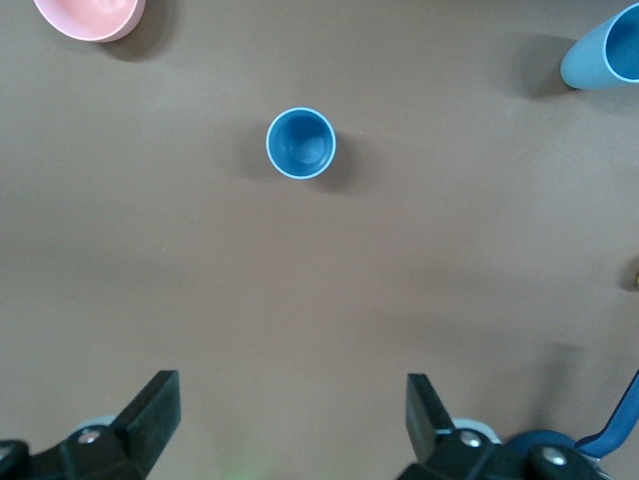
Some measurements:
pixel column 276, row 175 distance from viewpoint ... 55.0 cm
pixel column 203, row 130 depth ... 54.1 cm
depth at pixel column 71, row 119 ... 54.5 cm
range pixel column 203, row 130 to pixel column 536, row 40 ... 46.0 cm
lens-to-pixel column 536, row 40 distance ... 49.8 cm
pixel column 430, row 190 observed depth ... 54.4 cm
